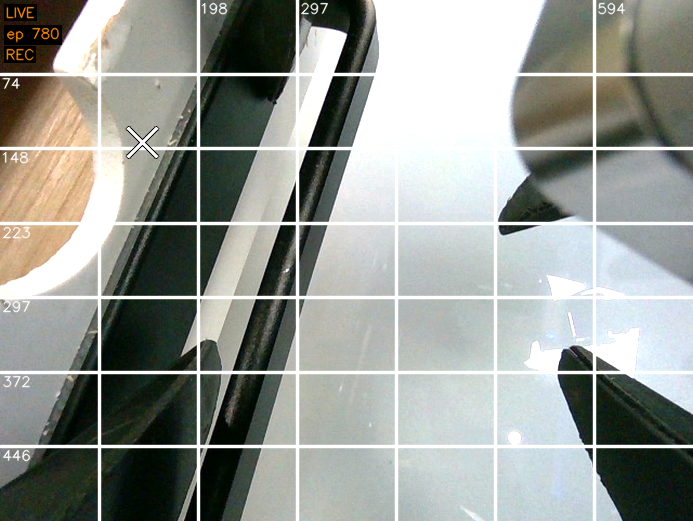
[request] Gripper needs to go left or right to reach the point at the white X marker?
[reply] left
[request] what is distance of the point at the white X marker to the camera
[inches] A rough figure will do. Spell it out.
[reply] three inches
